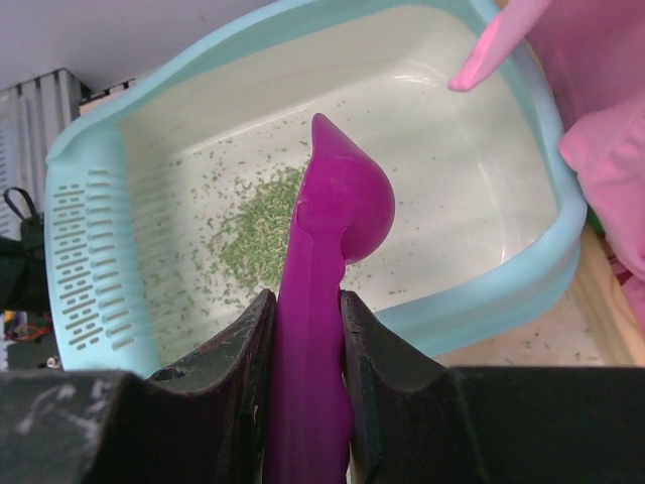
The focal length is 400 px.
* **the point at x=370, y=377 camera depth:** 8 cm
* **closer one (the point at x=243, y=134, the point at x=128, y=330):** The point at x=128, y=330
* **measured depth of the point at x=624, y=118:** 20 cm
